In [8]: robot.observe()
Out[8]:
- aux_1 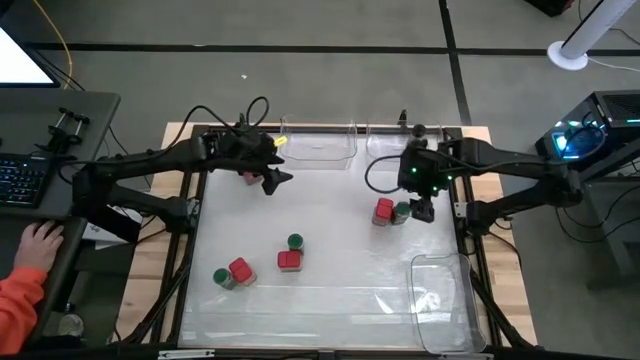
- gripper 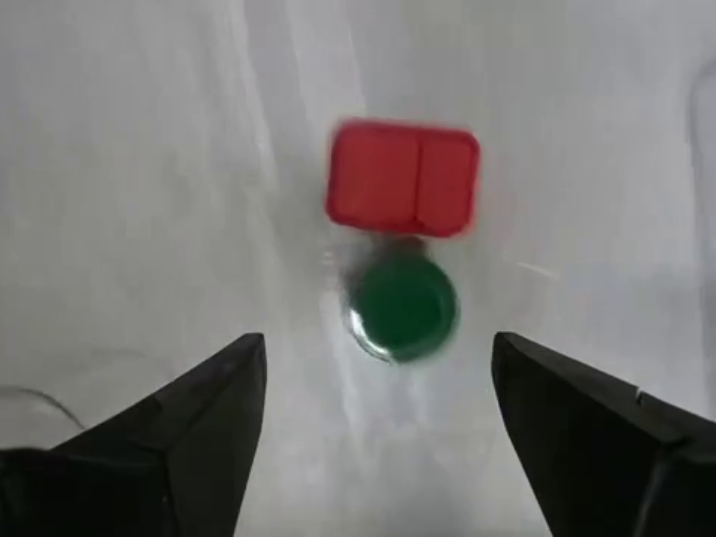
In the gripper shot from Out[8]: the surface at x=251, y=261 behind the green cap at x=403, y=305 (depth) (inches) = 4.3
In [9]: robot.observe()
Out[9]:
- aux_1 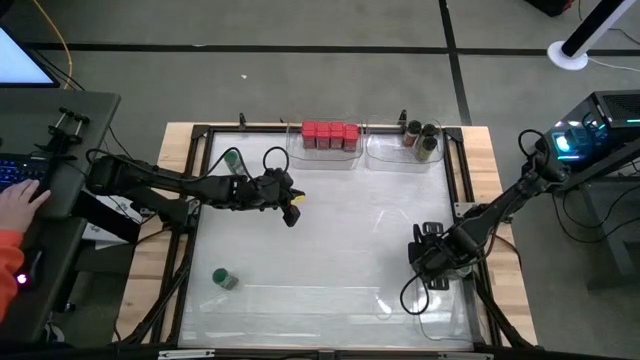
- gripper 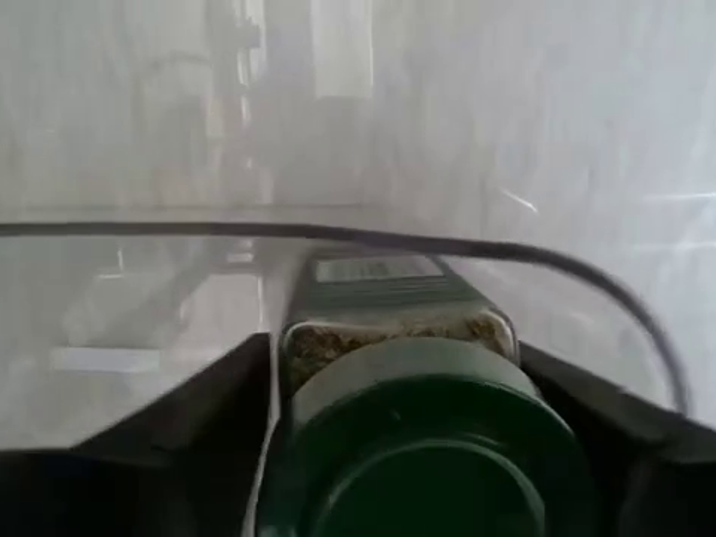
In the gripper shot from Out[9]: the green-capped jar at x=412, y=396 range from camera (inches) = 2.6
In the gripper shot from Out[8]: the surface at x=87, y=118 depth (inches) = 11.7
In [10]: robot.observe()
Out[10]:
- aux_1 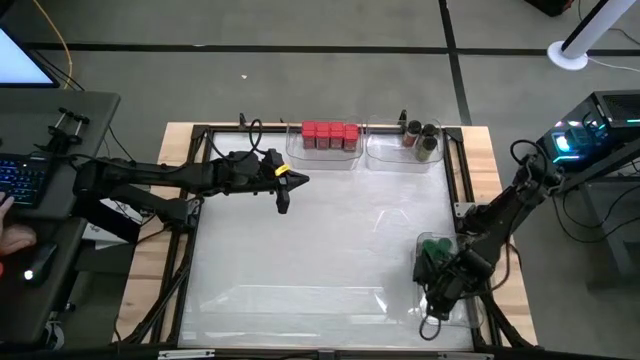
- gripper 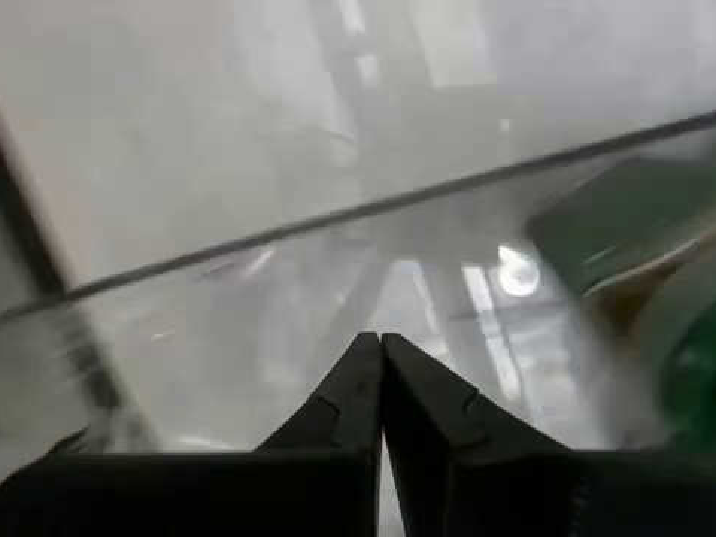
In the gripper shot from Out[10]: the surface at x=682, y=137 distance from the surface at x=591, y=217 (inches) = 1.5
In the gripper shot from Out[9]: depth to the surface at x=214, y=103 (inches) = 6.3
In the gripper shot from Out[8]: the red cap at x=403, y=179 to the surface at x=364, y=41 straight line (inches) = 4.8
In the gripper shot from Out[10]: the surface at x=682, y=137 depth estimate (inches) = 6.2
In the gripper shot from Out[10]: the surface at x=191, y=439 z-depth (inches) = 8.9
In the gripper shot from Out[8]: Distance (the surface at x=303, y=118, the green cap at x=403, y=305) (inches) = 6.1
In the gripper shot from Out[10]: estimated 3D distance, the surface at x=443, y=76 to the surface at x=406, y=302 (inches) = 3.2
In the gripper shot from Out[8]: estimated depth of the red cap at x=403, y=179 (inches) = 8.4
